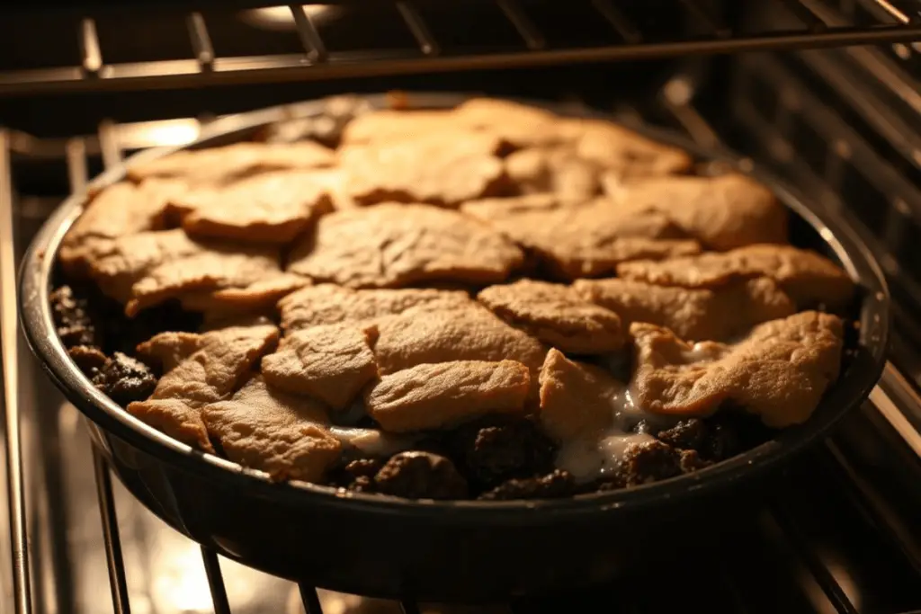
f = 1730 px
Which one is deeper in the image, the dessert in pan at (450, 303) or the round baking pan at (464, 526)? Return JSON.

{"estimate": "dessert in pan"}

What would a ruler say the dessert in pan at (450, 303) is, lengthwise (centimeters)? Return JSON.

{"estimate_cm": 24.9}

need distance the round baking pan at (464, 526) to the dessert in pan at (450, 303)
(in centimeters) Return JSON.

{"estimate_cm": 9.7}

